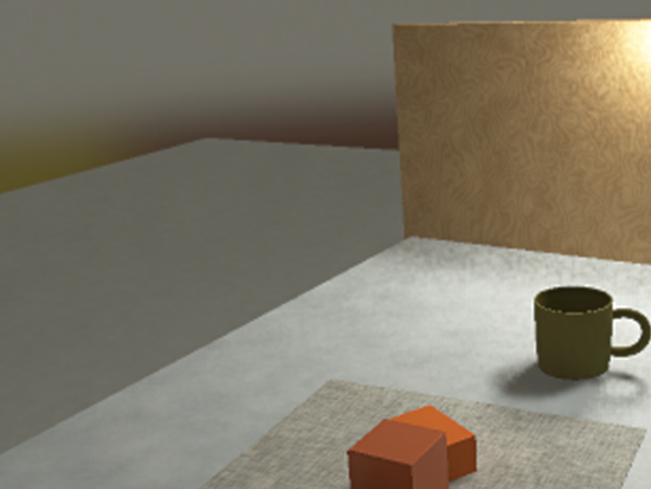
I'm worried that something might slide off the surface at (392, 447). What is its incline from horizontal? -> About 1°
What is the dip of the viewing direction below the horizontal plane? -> About 17°
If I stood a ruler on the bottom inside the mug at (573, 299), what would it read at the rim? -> About 6.5 centimeters
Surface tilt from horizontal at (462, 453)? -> About 89°
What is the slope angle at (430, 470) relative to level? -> About 90°
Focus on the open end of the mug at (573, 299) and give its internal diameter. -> About 7.2 centimeters
